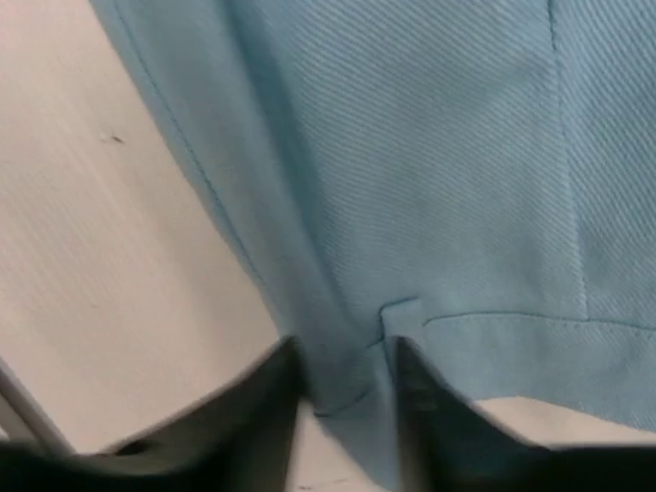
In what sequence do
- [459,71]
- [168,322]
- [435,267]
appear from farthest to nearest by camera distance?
[168,322] > [435,267] > [459,71]

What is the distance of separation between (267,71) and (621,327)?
129 millimetres

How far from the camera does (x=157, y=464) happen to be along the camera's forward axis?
0.066 metres

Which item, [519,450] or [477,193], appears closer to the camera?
[519,450]

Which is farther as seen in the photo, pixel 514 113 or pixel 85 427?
pixel 85 427

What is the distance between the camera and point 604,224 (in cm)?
15.0

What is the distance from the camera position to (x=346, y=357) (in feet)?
0.592

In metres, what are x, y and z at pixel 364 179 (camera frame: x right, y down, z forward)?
(0.011, -0.018, 0.156)

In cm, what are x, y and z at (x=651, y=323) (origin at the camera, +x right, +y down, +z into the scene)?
(9.9, 2.3, 15.9)

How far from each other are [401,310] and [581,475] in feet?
0.453

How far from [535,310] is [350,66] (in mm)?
92

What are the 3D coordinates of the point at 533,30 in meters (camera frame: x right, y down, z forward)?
(0.051, -0.053, 0.135)

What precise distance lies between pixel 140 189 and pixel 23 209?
0.133 ft

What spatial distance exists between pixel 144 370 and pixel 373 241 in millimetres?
102

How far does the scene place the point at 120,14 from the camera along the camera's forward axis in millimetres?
154

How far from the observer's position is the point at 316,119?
150mm

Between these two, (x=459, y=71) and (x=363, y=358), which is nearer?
(x=459, y=71)

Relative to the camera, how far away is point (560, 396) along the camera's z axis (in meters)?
0.184

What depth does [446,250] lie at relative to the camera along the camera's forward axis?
0.167m

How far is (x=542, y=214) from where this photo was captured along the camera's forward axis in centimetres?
15.5

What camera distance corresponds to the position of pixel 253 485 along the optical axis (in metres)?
0.109

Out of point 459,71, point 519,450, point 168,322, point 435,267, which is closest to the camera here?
point 519,450

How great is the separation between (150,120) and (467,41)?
0.093m
